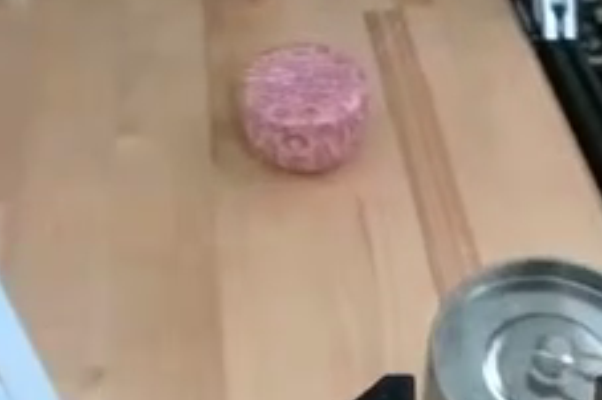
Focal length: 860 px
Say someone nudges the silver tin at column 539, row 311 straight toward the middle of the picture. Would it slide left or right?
left
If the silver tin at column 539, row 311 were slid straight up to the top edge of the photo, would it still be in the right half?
yes
